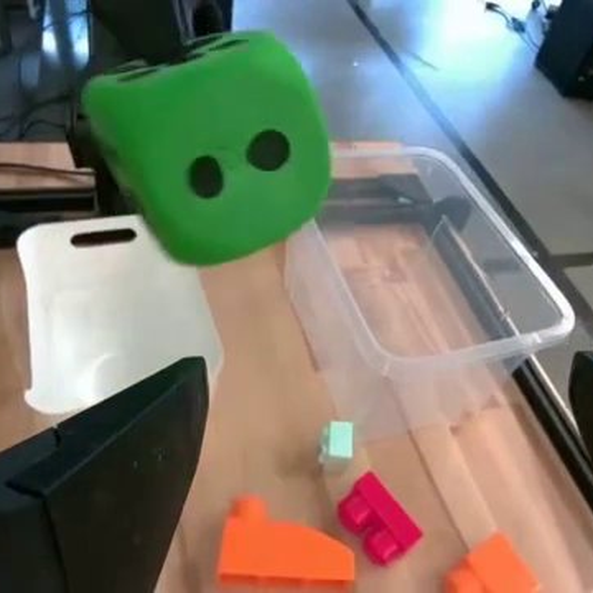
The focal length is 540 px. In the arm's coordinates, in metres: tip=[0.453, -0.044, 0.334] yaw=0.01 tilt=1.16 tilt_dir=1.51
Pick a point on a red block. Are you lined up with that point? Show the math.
Red block: at (374, 518)
Spot straight below the gripper: below the picture
Gap right in the picture ≈ 0.056 m
Gap up in the picture ≈ 0.107 m
Picture right, in the arm's axes = (cos(yaw), sin(yaw)) = (cos(0.01), sin(0.01)) = (1.000, 0.010)
Picture up, in the arm's axes = (-sin(yaw), cos(yaw)) = (-0.010, 1.000)
Move = gap right * picture right + gap up * picture up = 0.056 * (1.000, 0.010) + 0.107 * (-0.010, 1.000) = (0.055, 0.108) m
Goal = tip + move = (0.453, -0.044) + (0.055, 0.108) = (0.508, 0.064) m
Distance to move = sqrt(0.055^2 + 0.108^2) = 0.121 m
Lined up (within 0.02 m)? 0.121 >= 0.02, so no
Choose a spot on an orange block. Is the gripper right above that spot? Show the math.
Orange block: at (275, 554)
Spot straight below the gripper: below the picture
Gap right in the picture ≈ -0.017 m
Gap up in the picture ≈ 0.072 m
Picture right, in the arm's axes = (cos(yaw), sin(yaw)) = (cos(0.01), sin(0.01)) = (1.000, 0.010)
Picture up, in the arm's axes = (-sin(yaw), cos(yaw)) = (-0.010, 1.000)
Move = gap right * picture right + gap up * picture up = -0.017 * (1.000, 0.010) + 0.072 * (-0.010, 1.000) = (-0.018, 0.072) m
Goal = tip + move = (0.453, -0.044) + (-0.018, 0.072) = (0.435, 0.028) m
Distance to move = sqrt((-0.018)^2 + 0.072^2) = 0.074 m
Lined up (within 0.02 m)? 0.074 >= 0.02, so no
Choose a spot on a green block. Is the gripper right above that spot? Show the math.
Green block: at (210, 132)
Spot straight below the gripper: below the picture
Gap right in the picture ≈ -0.061 m
Gap up in the picture ≈ 0.119 m
Picture right, in the arm's axes = (cos(yaw), sin(yaw)) = (cos(0.01), sin(0.01)) = (1.000, 0.010)
Picture up, in the arm's axes = (-sin(yaw), cos(yaw)) = (-0.010, 1.000)
Move = gap right * picture right + gap up * picture up = -0.061 * (1.000, 0.010) + 0.119 * (-0.010, 1.000) = (-0.062, 0.118) m
Goal = tip + move = (0.453, -0.044) + (-0.062, 0.118) = (0.391, 0.074) m
Distance to move = sqrt((-0.062)^2 + 0.118^2) = 0.133 m
Lined up (within 0.02 m)? 0.133 >= 0.02, so no
